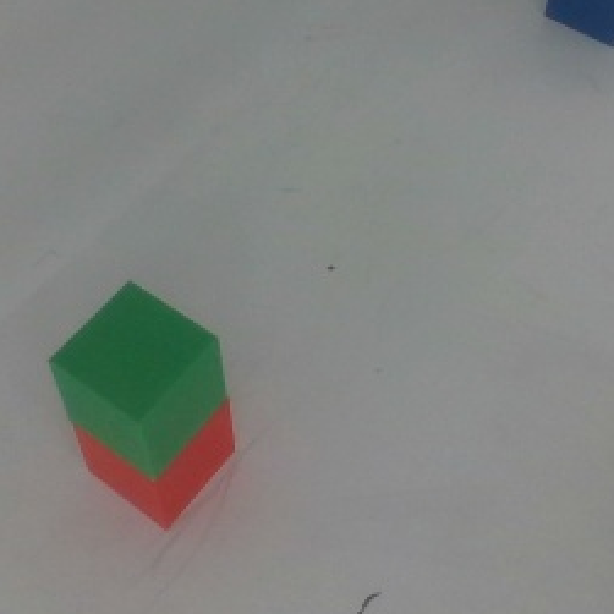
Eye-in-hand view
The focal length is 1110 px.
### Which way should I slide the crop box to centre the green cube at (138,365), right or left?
left

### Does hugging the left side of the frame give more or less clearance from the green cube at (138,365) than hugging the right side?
less

